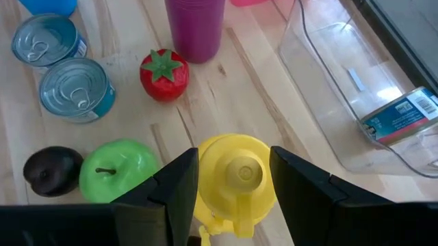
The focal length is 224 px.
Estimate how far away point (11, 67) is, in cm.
32.3
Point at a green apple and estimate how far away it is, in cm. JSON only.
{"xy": [112, 179], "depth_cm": 21.8}
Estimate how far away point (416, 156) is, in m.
0.316
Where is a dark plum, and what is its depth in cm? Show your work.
Location: (50, 170)
Edges: (53, 146), (53, 196)
Size in pixels = 196 − 146 = 50 px
True size ≈ 5.5 cm
Distance = focal length × true size ÷ size in pixels = 224 × 5.5 ÷ 50 = 24.6 cm
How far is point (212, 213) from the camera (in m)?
0.149
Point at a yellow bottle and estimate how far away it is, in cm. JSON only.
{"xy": [235, 175], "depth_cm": 11.0}
